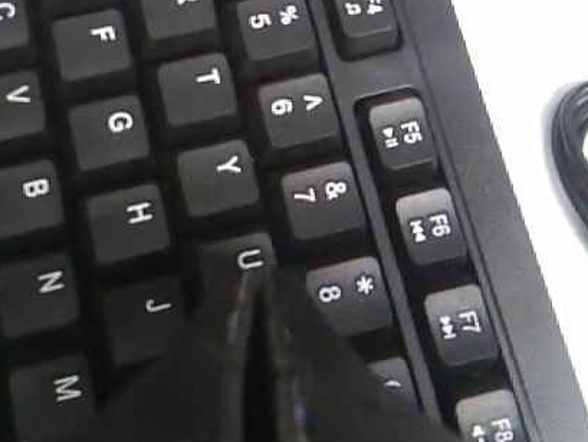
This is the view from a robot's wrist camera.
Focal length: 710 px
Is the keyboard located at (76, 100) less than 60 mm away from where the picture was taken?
no
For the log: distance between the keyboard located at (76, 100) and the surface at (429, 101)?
roughly 72 mm
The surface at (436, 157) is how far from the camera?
roughly 142 mm
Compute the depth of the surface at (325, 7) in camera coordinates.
roughly 147 mm
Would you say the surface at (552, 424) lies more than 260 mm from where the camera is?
no
